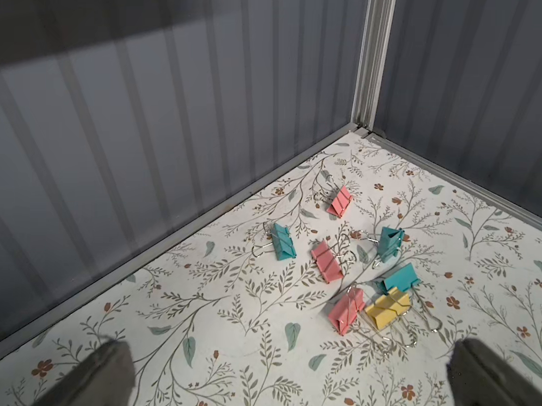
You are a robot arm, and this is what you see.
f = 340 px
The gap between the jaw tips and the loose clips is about 36.8 centimetres.
